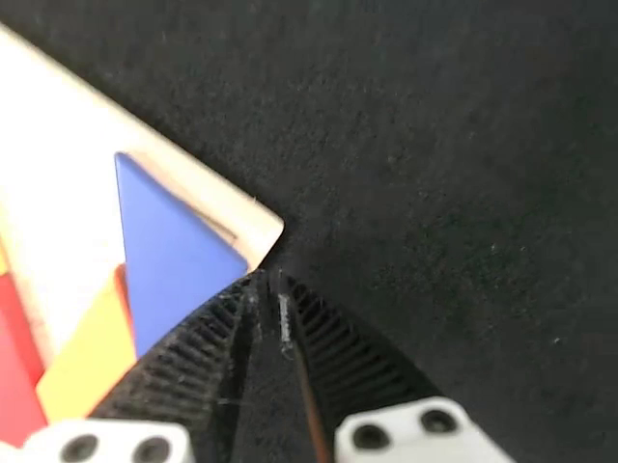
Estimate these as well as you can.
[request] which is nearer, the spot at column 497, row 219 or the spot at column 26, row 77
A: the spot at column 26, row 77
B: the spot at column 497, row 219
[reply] A
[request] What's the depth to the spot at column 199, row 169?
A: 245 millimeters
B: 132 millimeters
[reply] B
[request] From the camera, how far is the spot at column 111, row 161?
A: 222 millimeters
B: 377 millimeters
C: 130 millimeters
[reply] C
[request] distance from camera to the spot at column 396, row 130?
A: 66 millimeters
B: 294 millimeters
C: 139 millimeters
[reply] C
